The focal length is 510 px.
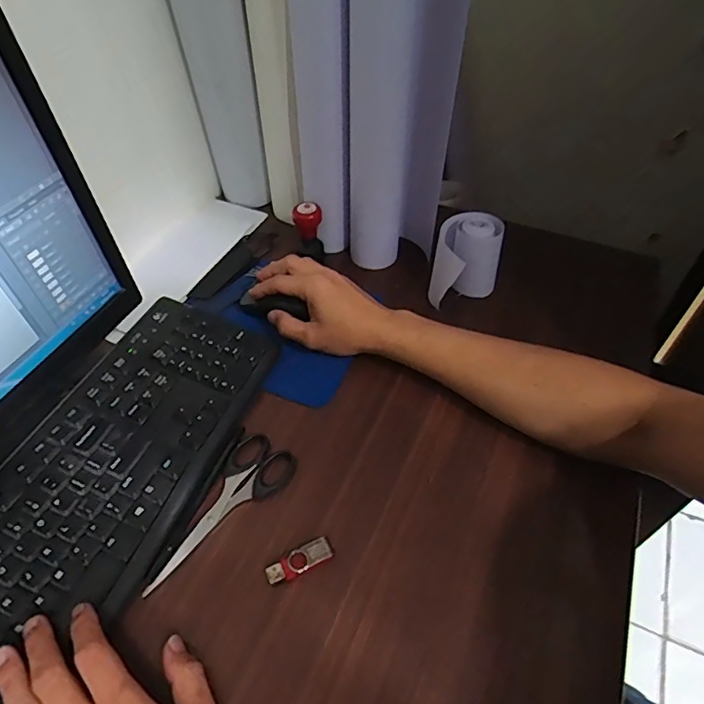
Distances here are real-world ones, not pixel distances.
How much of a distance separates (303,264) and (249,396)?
0.156 meters

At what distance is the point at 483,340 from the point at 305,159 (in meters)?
0.312

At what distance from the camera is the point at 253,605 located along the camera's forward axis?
0.380m

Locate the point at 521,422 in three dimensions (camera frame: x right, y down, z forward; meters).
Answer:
(0.156, 0.065, 0.468)

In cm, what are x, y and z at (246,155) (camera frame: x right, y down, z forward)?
(-14.1, -26.3, 68.2)

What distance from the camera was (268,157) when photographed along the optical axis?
66.9 centimetres

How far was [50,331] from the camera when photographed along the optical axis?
16.23 inches

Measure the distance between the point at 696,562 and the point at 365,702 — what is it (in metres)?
1.094

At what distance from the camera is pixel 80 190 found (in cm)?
40.2

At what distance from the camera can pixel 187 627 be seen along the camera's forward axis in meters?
0.373

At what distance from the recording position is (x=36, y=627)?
13.31 inches

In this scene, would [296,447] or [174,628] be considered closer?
[174,628]

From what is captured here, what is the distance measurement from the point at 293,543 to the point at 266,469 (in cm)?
7.3

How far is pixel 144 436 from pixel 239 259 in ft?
0.882

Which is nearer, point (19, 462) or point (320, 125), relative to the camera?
point (19, 462)

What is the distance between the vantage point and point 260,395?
51.1 cm

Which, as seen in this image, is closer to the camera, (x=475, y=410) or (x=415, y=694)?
(x=415, y=694)

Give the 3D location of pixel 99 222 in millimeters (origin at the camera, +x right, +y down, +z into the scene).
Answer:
(-212, -108, 426)

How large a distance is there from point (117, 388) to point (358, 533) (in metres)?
0.261

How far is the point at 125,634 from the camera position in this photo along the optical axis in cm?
37.0

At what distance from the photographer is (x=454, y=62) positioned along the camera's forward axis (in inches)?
18.02

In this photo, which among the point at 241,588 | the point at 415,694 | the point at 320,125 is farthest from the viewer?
the point at 320,125

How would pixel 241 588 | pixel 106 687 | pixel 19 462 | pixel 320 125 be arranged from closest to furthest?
pixel 106 687 → pixel 241 588 → pixel 19 462 → pixel 320 125
